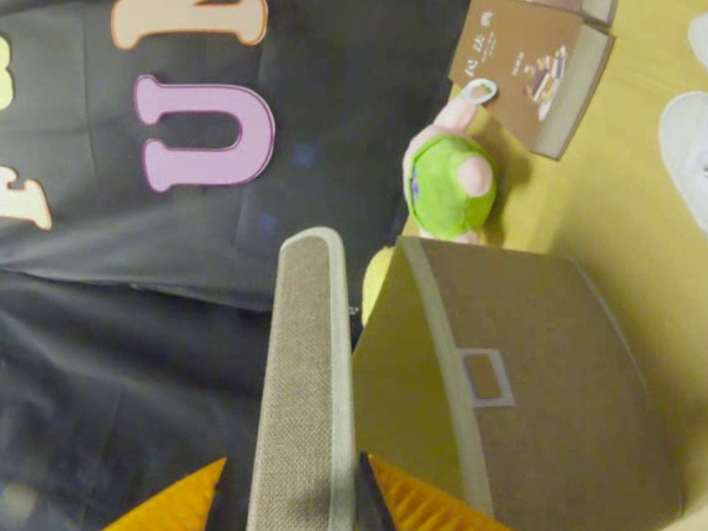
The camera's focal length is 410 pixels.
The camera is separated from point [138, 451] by 0.72 m.
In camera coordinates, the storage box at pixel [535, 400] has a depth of 0.18 m.
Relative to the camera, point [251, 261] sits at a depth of 1.06 m.
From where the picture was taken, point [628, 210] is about 0.27 m away.
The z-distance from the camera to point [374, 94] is 0.74 m.
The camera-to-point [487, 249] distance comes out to 0.29 m.
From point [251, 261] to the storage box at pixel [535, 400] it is 0.96 m.
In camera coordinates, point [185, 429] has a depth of 0.79 m.
